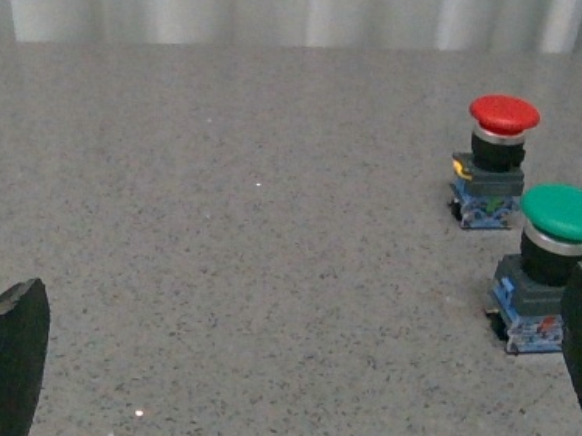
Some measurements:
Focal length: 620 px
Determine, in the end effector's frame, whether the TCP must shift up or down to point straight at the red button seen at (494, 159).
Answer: down
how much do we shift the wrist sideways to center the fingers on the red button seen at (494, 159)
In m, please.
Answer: 0.140 m right
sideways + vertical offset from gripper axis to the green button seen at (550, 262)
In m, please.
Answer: 0.128 m right, 0.103 m down
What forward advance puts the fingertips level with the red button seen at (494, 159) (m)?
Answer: 0.234 m
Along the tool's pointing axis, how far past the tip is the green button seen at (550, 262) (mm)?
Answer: 135 mm
